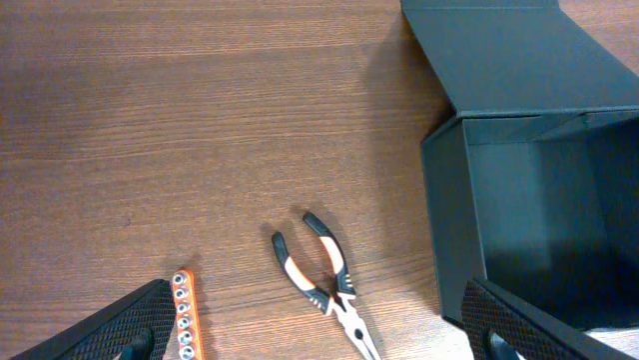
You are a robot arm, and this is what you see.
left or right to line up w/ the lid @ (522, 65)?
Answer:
right
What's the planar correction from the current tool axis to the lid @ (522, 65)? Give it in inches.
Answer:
right 7.9 inches; up 1.4 inches
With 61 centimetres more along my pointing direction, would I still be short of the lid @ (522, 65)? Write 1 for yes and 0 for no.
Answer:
0
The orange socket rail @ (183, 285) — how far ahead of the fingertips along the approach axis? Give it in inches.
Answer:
6.0 inches
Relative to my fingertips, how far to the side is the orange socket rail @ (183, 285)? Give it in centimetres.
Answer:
left 12.6 centimetres
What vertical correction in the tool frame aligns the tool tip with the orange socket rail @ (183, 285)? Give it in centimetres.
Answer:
down 14.5 centimetres
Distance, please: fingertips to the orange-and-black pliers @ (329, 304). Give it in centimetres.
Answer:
22.0 centimetres
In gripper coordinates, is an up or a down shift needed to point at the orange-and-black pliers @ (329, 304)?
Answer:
down
